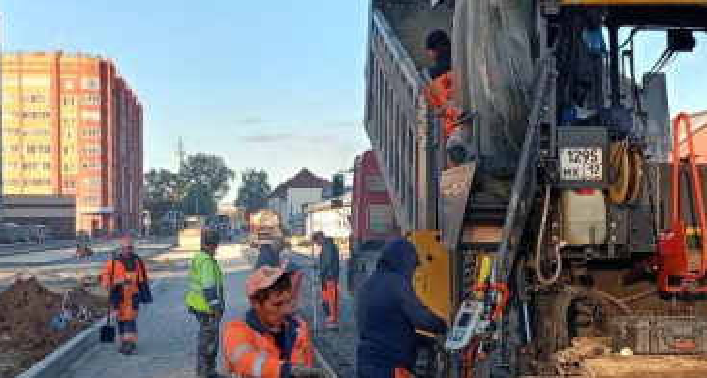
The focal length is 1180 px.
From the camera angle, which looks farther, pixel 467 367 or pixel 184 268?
pixel 184 268

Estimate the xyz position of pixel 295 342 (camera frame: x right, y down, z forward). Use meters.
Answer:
(-0.25, 0.66, 5.10)

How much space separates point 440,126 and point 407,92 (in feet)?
7.81

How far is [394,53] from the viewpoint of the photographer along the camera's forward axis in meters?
12.0

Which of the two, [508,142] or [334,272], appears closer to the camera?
[508,142]

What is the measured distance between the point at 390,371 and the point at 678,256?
5.87 feet

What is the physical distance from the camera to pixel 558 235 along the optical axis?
652 cm

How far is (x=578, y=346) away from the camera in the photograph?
624 cm

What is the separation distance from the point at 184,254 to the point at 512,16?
5343 cm

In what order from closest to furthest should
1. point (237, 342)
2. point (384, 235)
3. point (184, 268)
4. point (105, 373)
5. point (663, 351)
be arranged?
point (237, 342) < point (663, 351) < point (105, 373) < point (384, 235) < point (184, 268)

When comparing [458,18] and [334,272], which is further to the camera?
[334,272]

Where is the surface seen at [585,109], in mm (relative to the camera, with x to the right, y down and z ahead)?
(1431, -488, 7195)

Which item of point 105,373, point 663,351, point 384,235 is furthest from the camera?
point 384,235

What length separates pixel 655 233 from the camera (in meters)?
6.69

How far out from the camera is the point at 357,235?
2056cm

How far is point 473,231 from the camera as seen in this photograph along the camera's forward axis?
279 inches

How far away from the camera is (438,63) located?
9118 millimetres

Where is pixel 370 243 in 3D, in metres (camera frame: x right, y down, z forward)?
(0.29, 0.88, 19.03)

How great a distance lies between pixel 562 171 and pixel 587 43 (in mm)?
1318

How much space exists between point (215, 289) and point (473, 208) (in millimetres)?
5733

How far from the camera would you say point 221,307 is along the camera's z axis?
12319mm

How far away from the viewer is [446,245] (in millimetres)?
7400

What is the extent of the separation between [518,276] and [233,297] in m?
17.5
